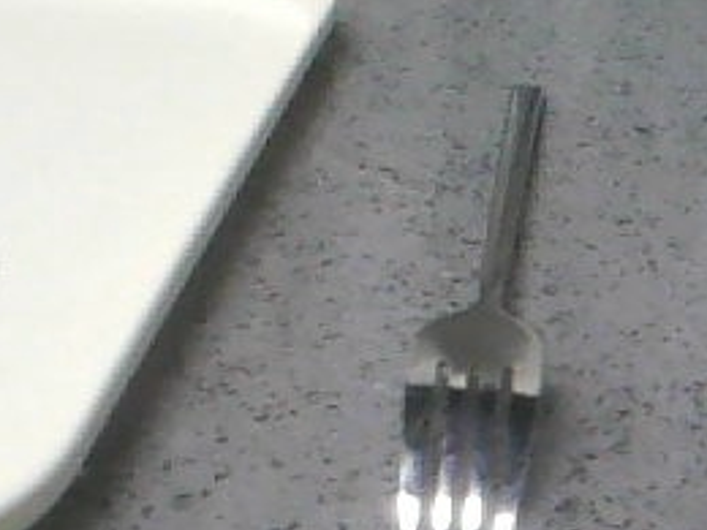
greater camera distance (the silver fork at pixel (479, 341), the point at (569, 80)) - the point at (569, 80)
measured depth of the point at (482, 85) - 0.369 meters
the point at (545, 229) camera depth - 0.299 meters
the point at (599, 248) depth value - 0.292 meters
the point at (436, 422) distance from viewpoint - 0.224 meters
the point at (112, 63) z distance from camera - 0.371 meters
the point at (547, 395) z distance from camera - 0.244 meters
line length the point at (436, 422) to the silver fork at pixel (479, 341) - 0.018 meters
